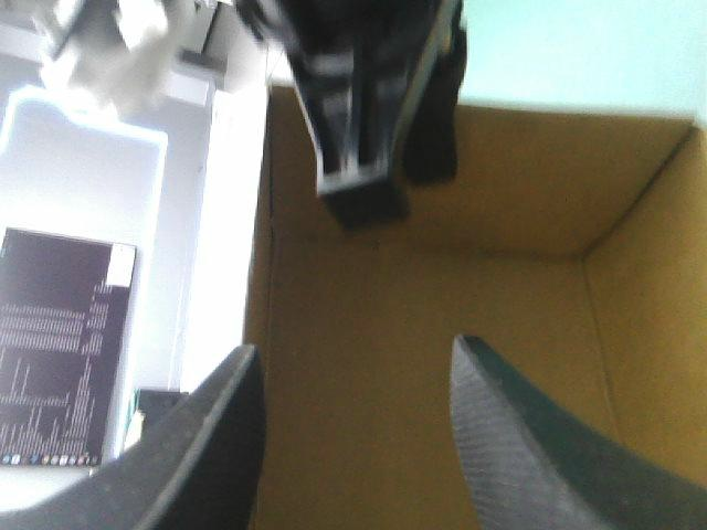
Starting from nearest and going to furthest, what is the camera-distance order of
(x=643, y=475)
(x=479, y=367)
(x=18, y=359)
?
(x=643, y=475) → (x=479, y=367) → (x=18, y=359)

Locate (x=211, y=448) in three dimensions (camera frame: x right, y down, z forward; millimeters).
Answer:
(-20, 31, 81)

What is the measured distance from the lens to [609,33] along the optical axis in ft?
1.10

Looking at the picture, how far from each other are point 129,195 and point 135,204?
0.08m

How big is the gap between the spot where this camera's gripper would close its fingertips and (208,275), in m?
5.26

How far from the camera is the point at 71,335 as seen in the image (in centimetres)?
397.5

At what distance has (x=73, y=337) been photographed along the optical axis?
3978mm

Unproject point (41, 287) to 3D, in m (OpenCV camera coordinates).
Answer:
(-2.182, 0.354, 3.913)

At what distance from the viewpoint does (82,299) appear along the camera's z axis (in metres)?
4.05

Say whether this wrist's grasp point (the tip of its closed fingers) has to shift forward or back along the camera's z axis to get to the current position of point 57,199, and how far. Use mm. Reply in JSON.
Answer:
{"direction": "forward", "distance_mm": 3859}

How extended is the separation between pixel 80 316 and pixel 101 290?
0.23 metres

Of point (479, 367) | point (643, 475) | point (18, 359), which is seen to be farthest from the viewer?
point (18, 359)

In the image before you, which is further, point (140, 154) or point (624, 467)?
point (140, 154)

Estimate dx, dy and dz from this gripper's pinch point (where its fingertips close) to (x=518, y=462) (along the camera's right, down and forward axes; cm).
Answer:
(2.3, 0.1, -4.1)

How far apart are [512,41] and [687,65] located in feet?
0.55

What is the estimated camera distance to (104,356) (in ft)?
13.32

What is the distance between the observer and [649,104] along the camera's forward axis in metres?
0.30

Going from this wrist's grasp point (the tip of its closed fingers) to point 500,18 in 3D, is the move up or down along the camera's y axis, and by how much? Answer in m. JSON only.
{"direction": "up", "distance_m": 0.210}

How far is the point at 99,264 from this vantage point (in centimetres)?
414.1

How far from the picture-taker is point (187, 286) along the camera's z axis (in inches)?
207.27

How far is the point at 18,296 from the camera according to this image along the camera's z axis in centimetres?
385.3

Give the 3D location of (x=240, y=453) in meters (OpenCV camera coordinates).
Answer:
(-0.019, 0.039, 0.098)

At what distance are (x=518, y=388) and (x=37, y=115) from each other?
4517mm

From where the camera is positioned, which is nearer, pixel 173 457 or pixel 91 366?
pixel 173 457

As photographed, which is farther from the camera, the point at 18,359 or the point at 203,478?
the point at 18,359
